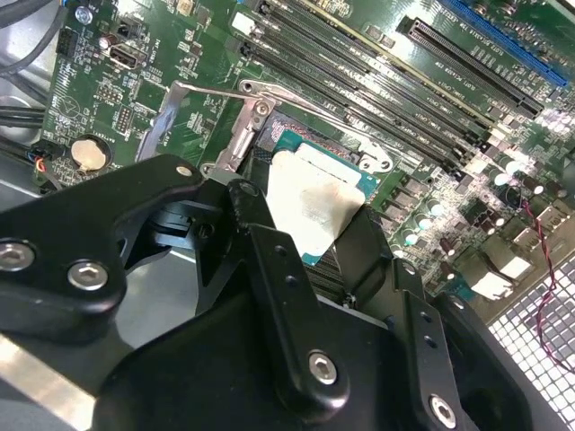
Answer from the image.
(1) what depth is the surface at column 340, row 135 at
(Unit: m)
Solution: roughly 0.210 metres
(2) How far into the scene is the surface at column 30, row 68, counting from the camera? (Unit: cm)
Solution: roughly 20.5 centimetres
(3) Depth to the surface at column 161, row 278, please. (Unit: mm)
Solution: roughly 223 millimetres
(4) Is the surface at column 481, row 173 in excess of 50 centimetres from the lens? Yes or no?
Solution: no
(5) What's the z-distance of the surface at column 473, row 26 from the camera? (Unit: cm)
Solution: roughly 18.1 centimetres
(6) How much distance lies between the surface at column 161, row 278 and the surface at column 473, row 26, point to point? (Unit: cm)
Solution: roughly 22.6 centimetres
